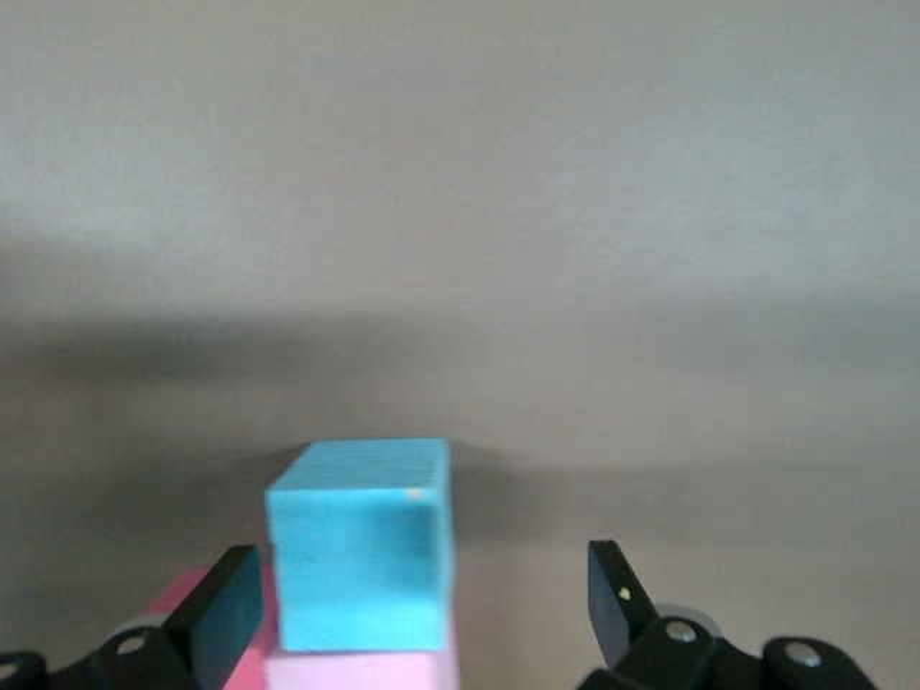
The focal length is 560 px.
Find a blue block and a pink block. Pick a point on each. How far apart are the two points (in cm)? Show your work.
Blue block: pixel (360, 511), depth ≈ 18.0 cm
Pink block: pixel (365, 669), depth ≈ 19.0 cm
Offset across the image ≈ 5.8 cm
Depth offset = 19.0 - 18.0 = 1.0 cm
Straight-line distance = √(offset across the image² + depth offset²) = √(5.8² + 1.0²) = 5.9 cm
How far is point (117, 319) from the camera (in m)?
0.24
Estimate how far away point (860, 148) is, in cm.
22.4
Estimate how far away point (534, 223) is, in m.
0.23
